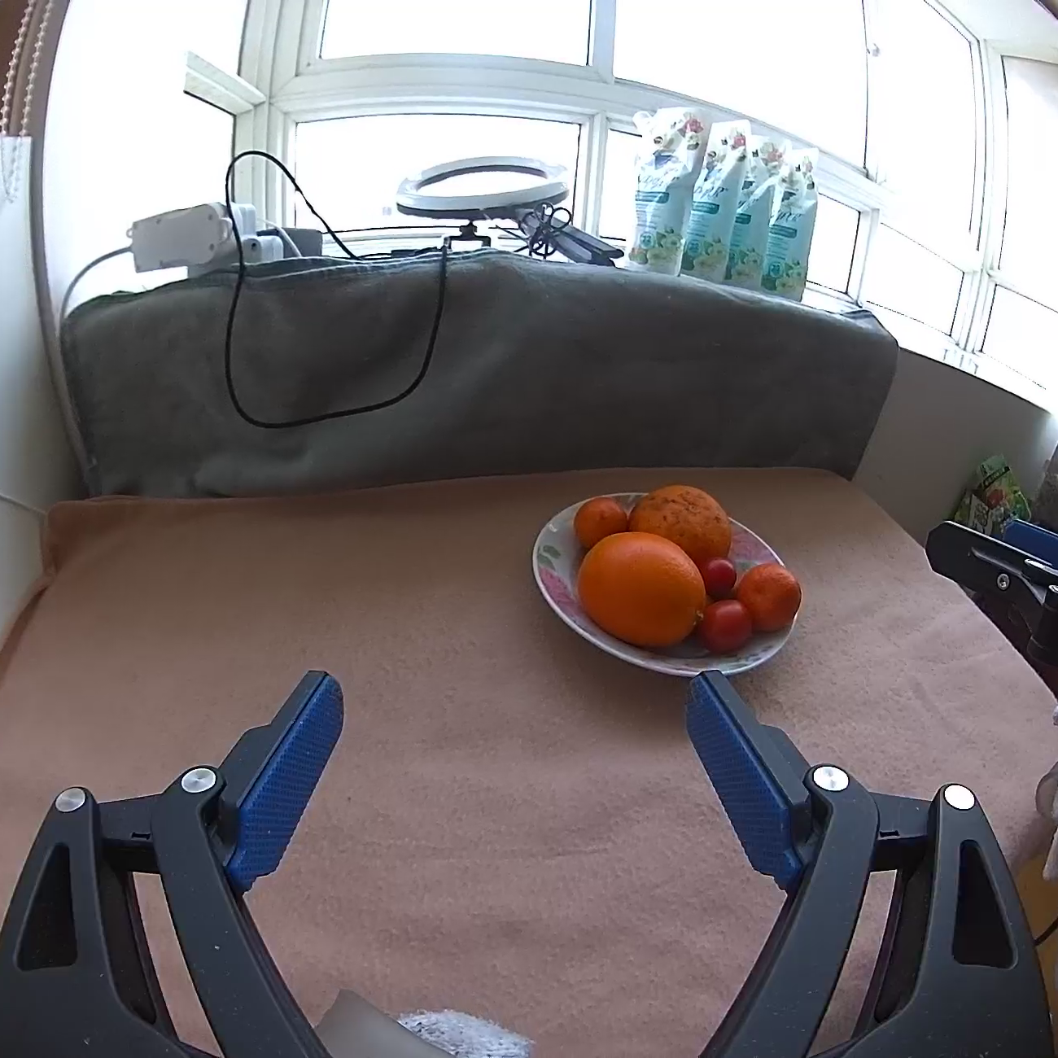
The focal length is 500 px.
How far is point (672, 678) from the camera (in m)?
0.28
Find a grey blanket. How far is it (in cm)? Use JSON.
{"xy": [557, 365], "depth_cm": 36.0}
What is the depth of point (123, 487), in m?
0.34
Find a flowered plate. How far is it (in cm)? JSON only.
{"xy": [557, 553], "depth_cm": 33.3}
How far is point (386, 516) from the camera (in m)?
0.39
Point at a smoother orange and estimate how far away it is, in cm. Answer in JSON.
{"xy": [639, 585], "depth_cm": 26.1}
